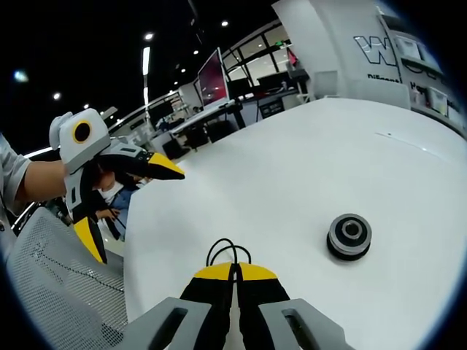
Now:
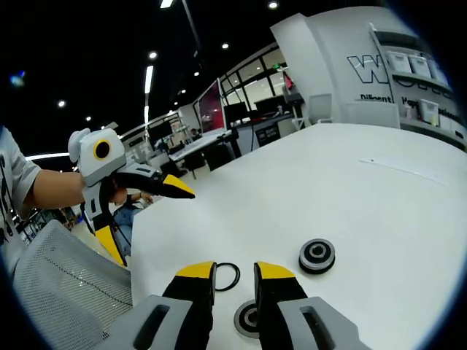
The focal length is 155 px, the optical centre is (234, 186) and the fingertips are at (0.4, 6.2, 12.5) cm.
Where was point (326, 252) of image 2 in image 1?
[362, 232]
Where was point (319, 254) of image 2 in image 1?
[354, 235]
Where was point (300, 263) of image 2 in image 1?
[329, 246]
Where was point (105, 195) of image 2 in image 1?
[90, 181]
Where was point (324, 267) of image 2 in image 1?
[360, 252]
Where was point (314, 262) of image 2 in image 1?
[347, 244]
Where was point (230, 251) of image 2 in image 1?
[239, 232]
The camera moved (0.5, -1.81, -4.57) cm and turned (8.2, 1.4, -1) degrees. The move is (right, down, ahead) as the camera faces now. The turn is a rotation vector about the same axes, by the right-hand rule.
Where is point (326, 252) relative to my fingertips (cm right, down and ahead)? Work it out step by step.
In image 1: (362, 232)
Lens distortion: too large to triangulate
Depth ≈ 13.6 cm
Right of the camera ≈ 10.0 cm
Down from the camera ≈ 7.3 cm
From the fingertips = (right, down, depth) - fingertips = (10.0, 7.3, 13.6) - (0.4, 6.2, 12.5) = (9.6, 1.1, 1.1) cm
Would closing now pinch that exact spot? no
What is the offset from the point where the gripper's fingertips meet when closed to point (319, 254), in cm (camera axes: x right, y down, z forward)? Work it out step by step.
In image 1: (354, 235)
Lens distortion: too large to triangulate
Depth ≈ 13.8 cm
Right of the camera ≈ 9.1 cm
Down from the camera ≈ 7.5 cm
From the fingertips = (right, down, depth) - fingertips = (9.1, 7.5, 13.8) - (0.4, 6.2, 12.5) = (8.7, 1.3, 1.3) cm
Would closing now pinch that exact spot? no
